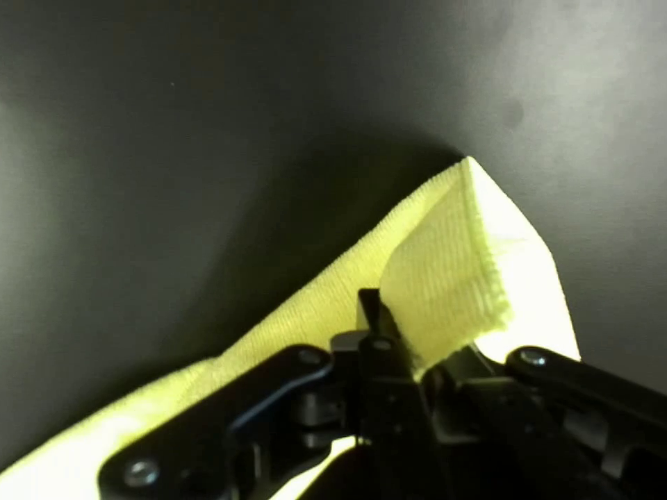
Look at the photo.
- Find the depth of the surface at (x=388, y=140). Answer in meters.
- approximately 0.205 meters
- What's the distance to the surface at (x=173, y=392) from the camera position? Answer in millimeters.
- approximately 237 millimeters
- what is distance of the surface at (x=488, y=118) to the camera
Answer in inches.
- approximately 8.1 inches
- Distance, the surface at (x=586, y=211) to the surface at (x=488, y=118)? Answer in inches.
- approximately 2.6 inches
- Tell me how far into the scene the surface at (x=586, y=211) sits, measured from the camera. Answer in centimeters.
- approximately 23.1 centimeters
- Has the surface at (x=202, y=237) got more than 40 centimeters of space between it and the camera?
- no
